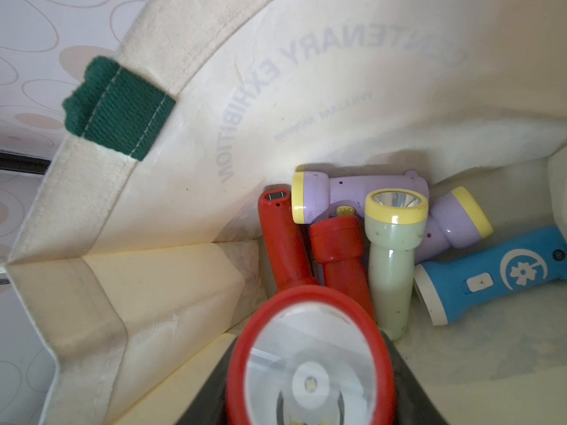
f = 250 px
How far across, left or right, is the red flashlight at pixel (285, 250) from the jaws, in meters? -> 0.024 meters left
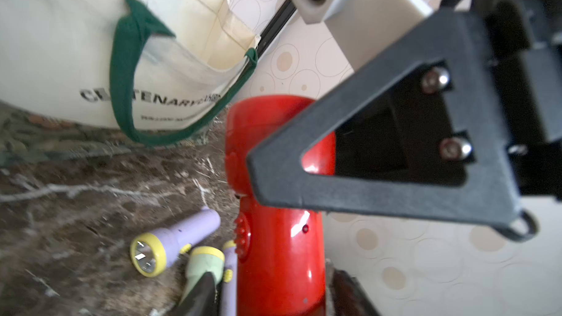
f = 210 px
How far across, left or right, is the green handle at pixel (139, 25) from the jaws, in meters? -> 0.091 meters left
